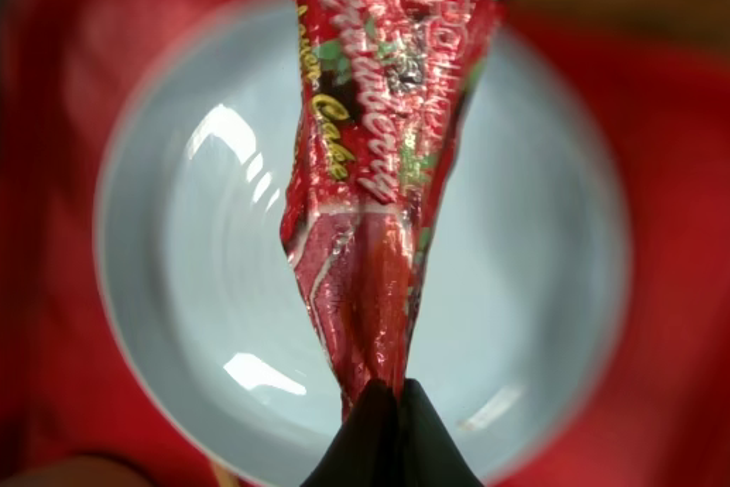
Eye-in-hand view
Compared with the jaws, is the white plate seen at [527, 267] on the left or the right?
Right
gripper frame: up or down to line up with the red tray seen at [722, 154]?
Up
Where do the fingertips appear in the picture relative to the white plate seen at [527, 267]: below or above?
Below
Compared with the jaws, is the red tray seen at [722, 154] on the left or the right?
Right
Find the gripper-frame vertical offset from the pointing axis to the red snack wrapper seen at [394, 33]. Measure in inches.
2.7 in up
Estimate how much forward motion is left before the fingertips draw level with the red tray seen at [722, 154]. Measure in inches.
Around 2.8 in
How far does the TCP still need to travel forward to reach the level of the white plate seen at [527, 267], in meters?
Around 0.065 m
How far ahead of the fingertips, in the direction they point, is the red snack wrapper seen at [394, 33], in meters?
Around 0.022 m
